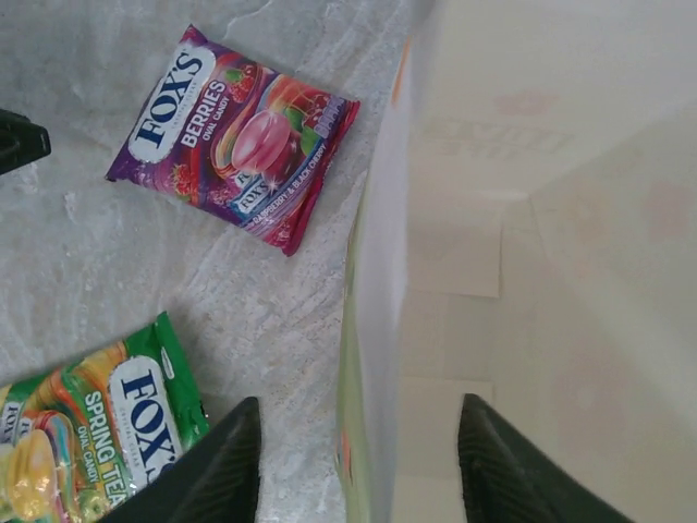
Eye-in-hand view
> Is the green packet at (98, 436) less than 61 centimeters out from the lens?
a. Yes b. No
a.
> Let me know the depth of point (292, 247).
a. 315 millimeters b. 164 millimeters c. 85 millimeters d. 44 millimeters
a.
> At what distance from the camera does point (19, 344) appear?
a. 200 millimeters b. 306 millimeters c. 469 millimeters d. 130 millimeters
b.
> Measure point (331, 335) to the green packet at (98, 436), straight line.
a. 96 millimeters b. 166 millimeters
b.
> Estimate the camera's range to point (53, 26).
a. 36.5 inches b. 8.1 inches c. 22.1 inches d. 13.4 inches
d.
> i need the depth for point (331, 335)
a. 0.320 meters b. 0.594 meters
a.
